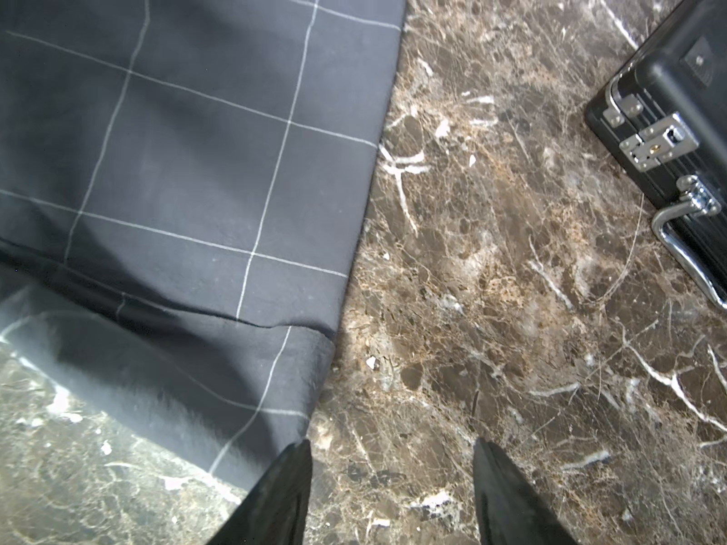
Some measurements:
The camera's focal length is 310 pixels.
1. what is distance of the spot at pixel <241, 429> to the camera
0.186 meters
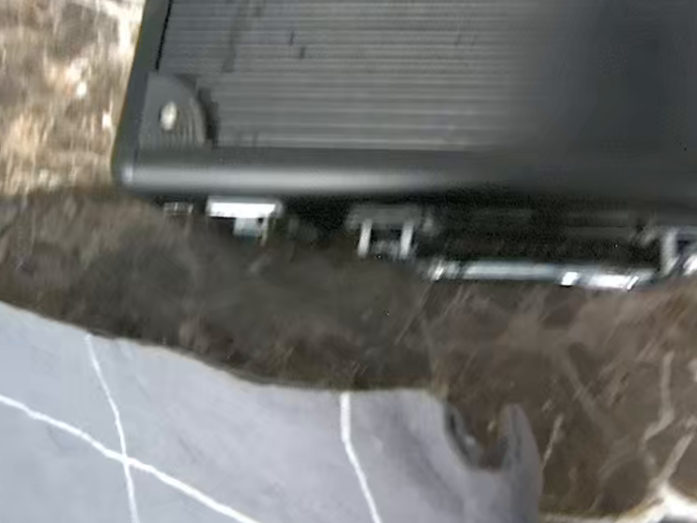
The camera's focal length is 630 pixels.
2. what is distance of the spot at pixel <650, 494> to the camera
0.221 meters
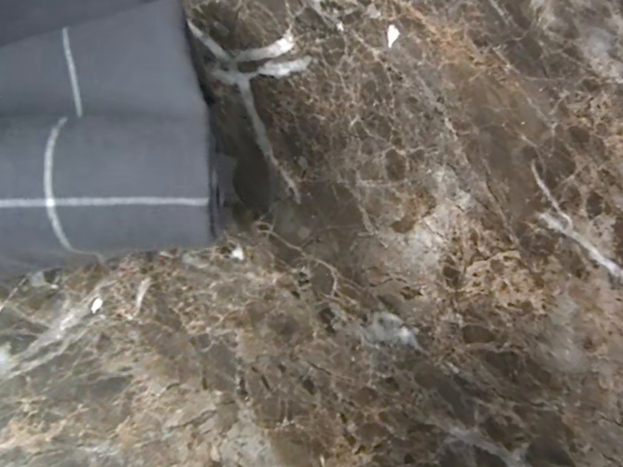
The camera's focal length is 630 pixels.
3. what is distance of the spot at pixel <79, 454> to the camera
0.194 meters
